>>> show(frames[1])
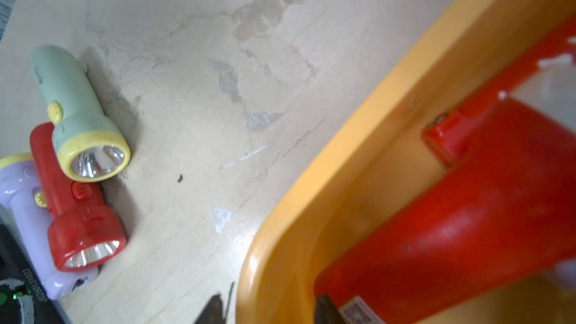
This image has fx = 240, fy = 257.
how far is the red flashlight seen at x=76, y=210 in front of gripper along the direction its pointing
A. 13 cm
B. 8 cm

B

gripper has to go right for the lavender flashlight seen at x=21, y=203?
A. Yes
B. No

B

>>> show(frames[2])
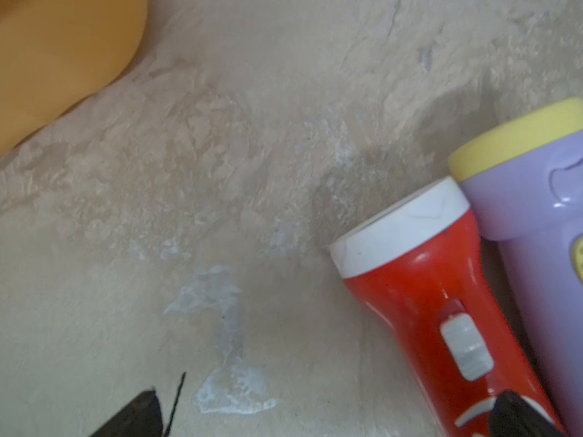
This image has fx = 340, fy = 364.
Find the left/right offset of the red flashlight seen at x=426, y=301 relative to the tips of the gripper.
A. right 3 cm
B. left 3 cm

A

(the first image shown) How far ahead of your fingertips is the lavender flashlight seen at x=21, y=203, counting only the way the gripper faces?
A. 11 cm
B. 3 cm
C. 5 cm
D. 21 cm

A

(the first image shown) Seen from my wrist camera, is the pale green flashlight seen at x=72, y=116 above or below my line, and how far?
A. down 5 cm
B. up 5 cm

B

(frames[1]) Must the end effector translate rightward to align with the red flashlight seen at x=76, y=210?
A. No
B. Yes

A

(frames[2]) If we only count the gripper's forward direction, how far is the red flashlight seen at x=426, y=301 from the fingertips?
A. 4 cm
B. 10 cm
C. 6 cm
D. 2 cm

D

